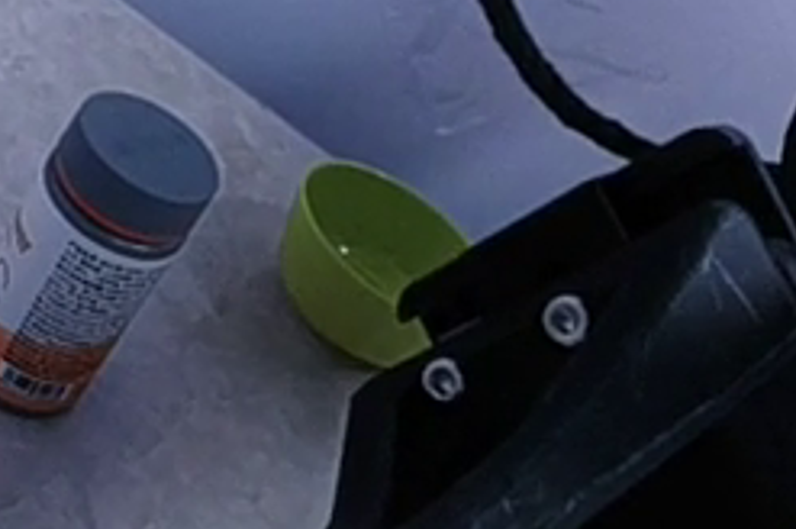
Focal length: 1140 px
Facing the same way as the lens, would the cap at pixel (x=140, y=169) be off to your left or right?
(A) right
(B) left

(B)

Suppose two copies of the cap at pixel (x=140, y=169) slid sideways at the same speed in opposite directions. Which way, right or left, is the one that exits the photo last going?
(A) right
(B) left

(A)

